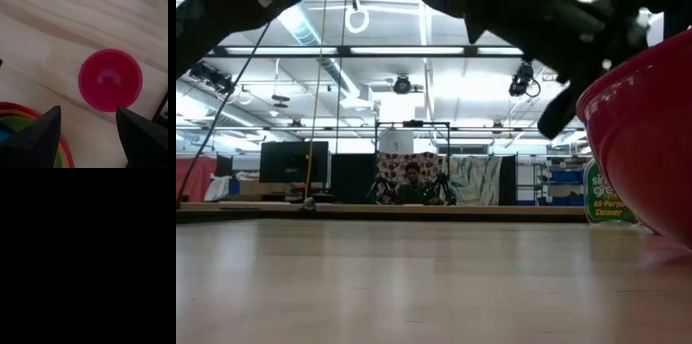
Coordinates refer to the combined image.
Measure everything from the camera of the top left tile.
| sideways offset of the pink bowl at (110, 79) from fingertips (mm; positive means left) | -62 |
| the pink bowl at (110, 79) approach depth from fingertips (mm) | 198 |
